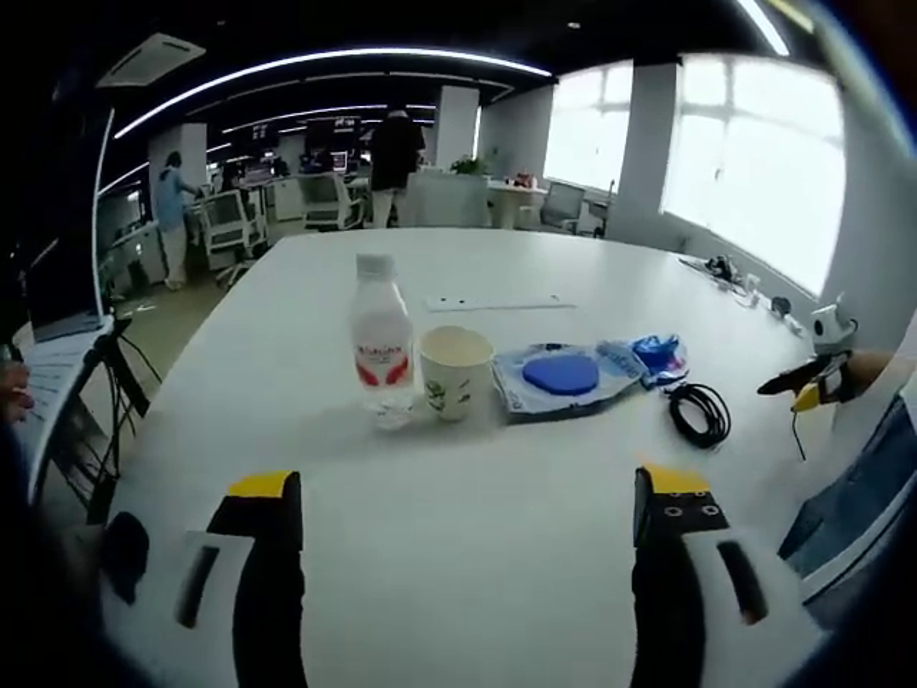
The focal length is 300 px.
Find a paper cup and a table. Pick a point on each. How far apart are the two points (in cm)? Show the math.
Paper cup: at (456, 373), depth ≈ 27.0 cm
Table: at (473, 574), depth ≈ 18.0 cm
Offset in the image plane ≈ 14.9 cm
Depth offset = 27.0 - 18.0 = 9.0 cm
Straight-line distance = sqrt(offset in the image plane^2 + depth offset^2) = sqrt(14.9^2 + 9.0^2) = 17.4 cm
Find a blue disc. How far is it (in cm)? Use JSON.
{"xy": [560, 374], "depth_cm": 36.9}
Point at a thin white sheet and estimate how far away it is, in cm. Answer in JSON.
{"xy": [499, 303], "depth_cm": 55.5}
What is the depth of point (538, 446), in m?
0.293
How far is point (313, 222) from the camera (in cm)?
240.1
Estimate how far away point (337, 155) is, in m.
2.595
